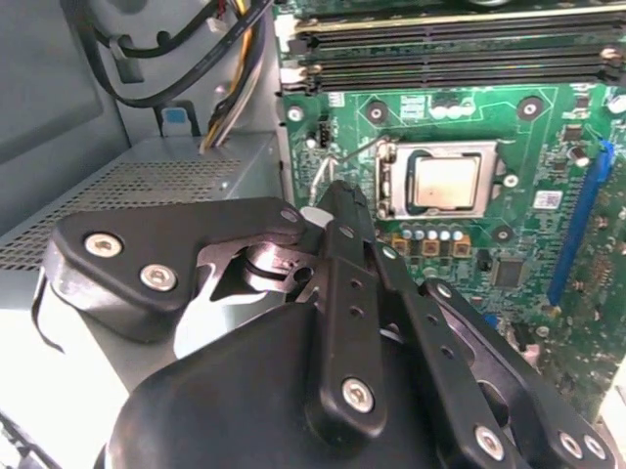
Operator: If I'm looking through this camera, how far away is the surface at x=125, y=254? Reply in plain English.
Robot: The depth is 7.3 cm.
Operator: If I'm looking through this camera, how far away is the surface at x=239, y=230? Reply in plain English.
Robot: The depth is 9.7 cm.
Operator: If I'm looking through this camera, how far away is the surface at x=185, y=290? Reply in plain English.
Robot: The depth is 7.2 cm.
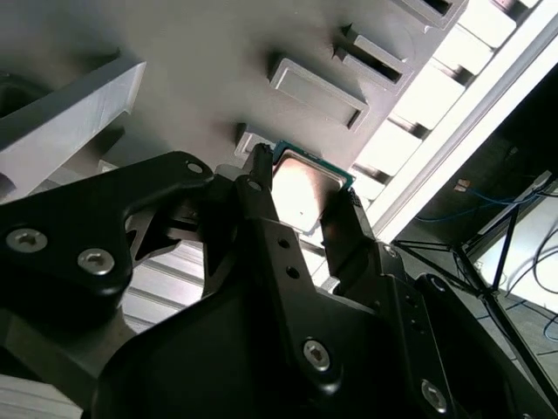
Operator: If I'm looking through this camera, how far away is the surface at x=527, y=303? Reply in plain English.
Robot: The depth is 157.3 cm.
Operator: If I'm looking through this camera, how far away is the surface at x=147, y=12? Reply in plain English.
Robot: The depth is 18.2 cm.
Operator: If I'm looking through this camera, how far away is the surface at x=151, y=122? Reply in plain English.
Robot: The depth is 21.5 cm.
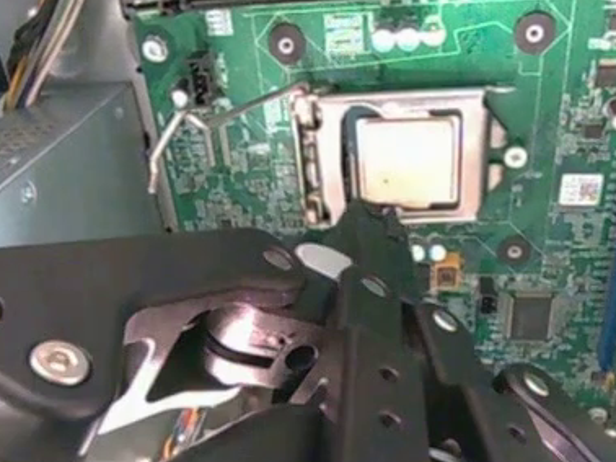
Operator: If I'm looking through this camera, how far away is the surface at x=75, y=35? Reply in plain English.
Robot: The depth is 23.0 cm.
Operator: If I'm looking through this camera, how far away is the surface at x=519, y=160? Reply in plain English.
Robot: The depth is 21.2 cm.
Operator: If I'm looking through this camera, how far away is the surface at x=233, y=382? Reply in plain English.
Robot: The depth is 11.1 cm.
